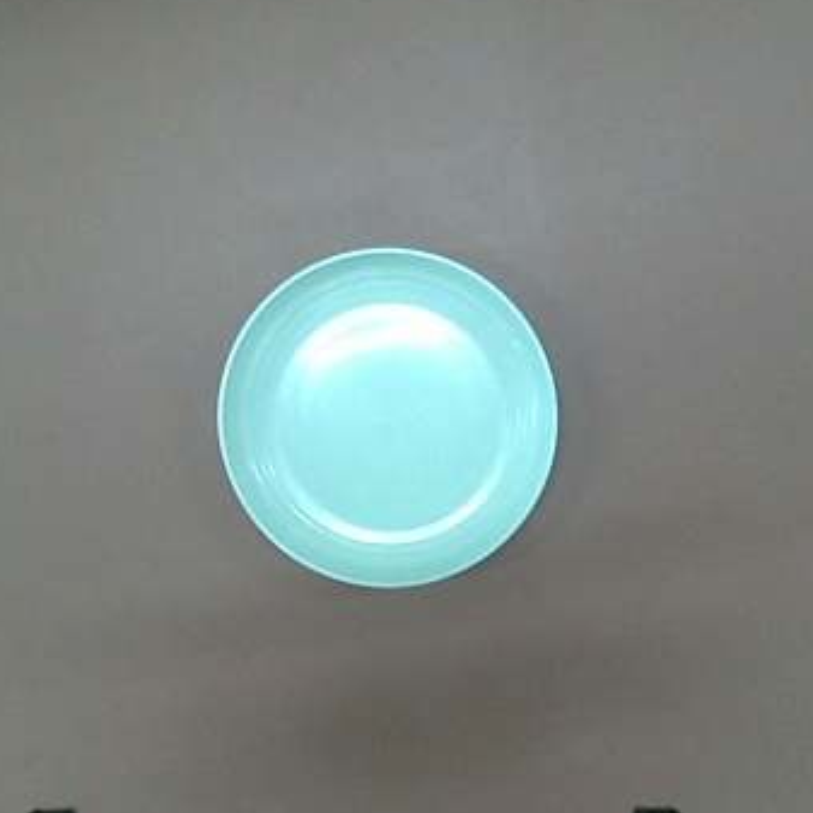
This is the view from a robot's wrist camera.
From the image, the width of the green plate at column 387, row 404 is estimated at 19.7 centimetres.
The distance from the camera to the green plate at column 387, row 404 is 55.7 centimetres.
